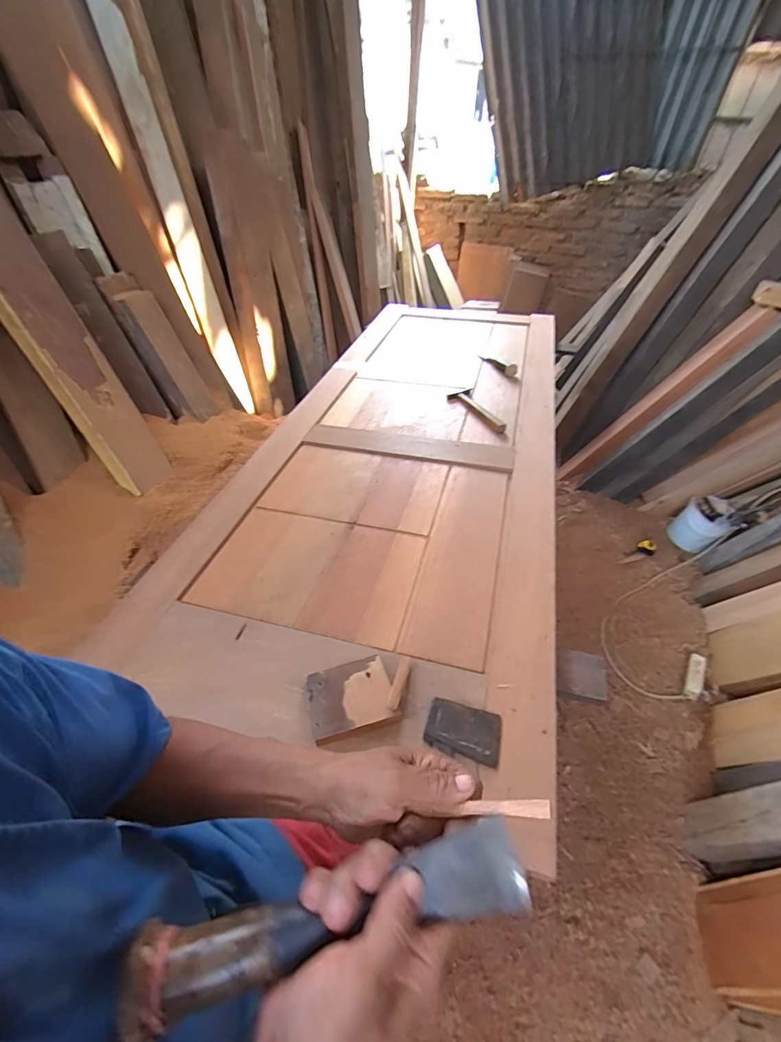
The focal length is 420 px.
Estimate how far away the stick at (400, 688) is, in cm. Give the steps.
Edges: (408, 658), (391, 711)
Real size ≈ 8.9 cm
Size in pixels = sqrt((408 - 391)^2 + (711 - 658)^2) = 56 px
Distance = focal length * real size / size in pixels = 420 * 8.9 / 56 = 66.8 cm
